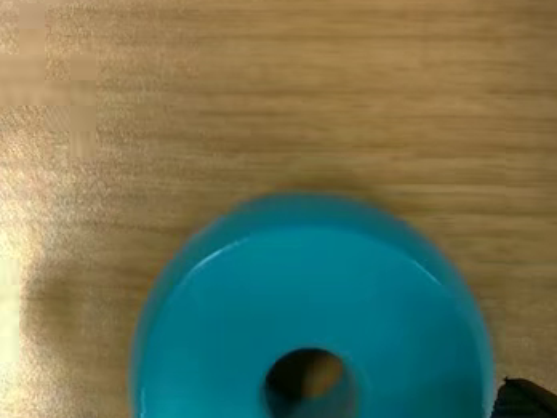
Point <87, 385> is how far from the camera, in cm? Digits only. 12.1
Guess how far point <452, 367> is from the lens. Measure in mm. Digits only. 104
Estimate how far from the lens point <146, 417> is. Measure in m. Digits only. 0.101
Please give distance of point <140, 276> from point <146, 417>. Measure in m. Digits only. 0.028
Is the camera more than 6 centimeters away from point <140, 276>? Yes
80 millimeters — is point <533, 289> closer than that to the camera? No
